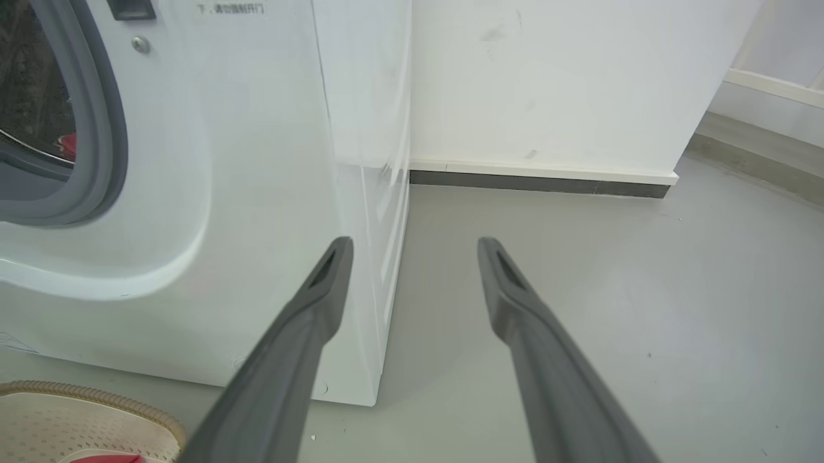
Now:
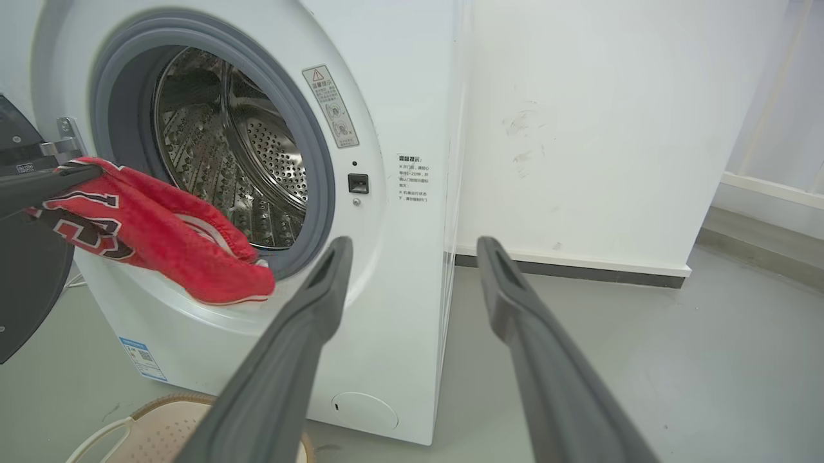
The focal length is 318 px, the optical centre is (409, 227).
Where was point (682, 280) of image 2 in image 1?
[667, 189]
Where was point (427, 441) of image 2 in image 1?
[370, 402]
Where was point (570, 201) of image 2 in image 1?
[550, 95]
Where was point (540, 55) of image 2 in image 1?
out of view
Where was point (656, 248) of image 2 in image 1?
[644, 152]
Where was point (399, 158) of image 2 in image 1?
out of view
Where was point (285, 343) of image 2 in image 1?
on the gripper
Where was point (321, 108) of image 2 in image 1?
out of view
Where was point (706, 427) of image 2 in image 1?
[691, 354]
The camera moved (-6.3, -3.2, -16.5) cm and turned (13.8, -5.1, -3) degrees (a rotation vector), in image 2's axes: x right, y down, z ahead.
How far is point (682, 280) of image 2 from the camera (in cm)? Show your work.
Same point in image 1: (667, 189)
Lens distortion: too large to triangulate
Depth by eye ≈ 91.5 cm
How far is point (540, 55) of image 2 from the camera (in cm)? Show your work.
Same point in image 1: out of view, so can't triangulate
Depth by eye ≈ 74.1 cm
